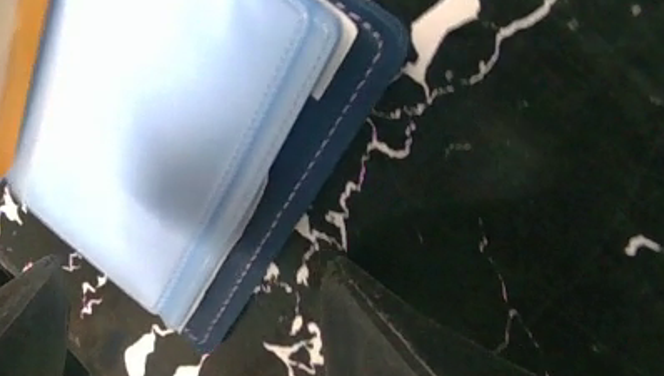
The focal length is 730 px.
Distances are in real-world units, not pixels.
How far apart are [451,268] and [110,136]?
0.260 feet

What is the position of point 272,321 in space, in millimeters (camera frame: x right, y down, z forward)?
(-15, 32, 172)

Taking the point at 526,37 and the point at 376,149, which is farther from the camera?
the point at 376,149

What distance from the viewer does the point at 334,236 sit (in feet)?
0.50

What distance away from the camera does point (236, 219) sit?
0.15 meters

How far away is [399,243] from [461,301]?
0.01m

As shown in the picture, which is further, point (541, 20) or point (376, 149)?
point (376, 149)

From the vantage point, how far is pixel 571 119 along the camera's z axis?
0.385 feet

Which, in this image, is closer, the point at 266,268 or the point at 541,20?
the point at 541,20

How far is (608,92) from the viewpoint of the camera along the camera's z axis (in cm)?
11.3

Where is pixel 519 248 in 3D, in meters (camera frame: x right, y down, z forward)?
(0.031, 0.010, 0.131)

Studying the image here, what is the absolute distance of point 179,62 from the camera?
14.4cm

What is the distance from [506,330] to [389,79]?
0.165ft

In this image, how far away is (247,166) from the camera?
147mm

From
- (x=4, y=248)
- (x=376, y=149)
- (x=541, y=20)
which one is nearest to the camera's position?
(x=541, y=20)

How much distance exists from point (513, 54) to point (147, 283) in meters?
0.10

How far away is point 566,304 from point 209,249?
0.07 meters

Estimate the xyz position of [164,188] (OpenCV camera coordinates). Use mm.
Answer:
(-38, 0, 159)

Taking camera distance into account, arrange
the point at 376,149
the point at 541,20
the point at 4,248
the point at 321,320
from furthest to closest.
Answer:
the point at 4,248, the point at 321,320, the point at 376,149, the point at 541,20

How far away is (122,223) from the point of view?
170 mm

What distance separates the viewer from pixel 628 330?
0.13 meters

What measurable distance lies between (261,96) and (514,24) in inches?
1.86

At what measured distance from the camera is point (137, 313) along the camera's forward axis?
0.20 meters
